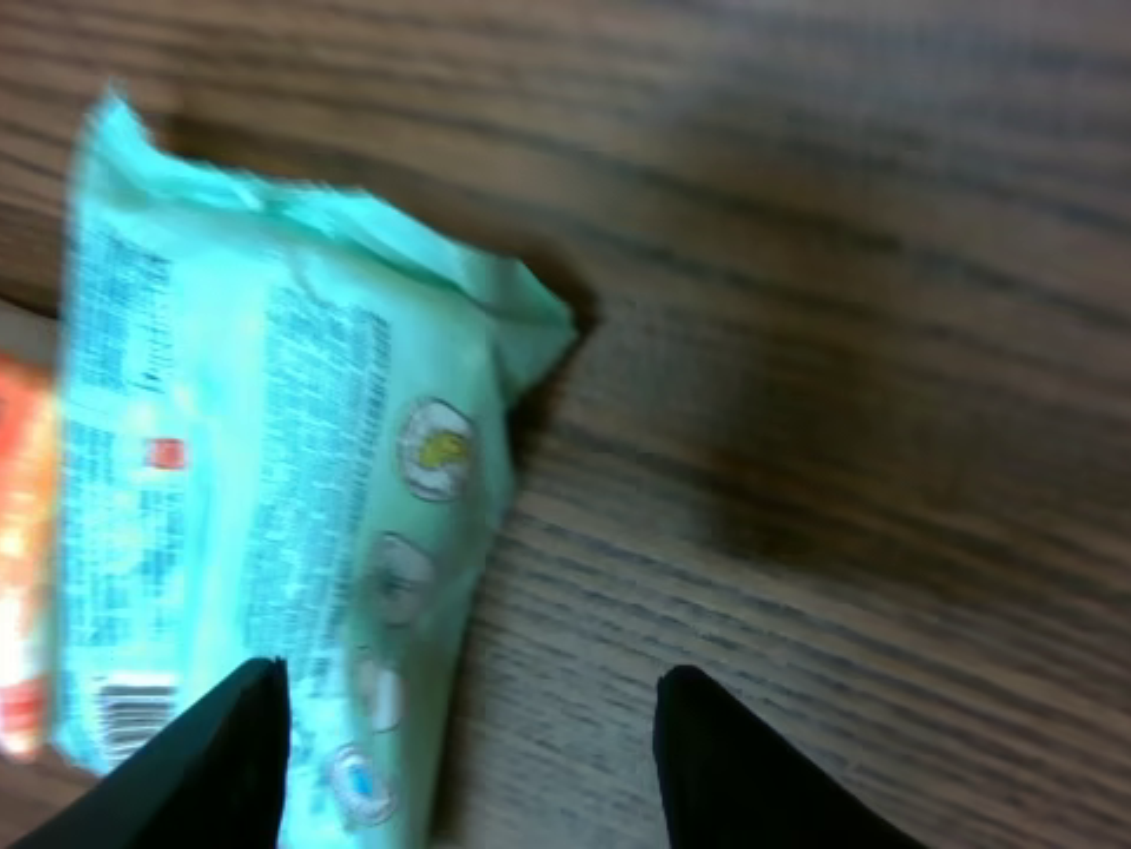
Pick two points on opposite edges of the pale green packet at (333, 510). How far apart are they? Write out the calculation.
Actual span ≈ 6.6 cm
Edges: (67, 431), (485, 555)
Apparent span = √((485 − 67)² + (555 − 431)²) = 436 px
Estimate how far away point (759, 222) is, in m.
0.102
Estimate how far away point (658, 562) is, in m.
0.118
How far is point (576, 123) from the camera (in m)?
0.107
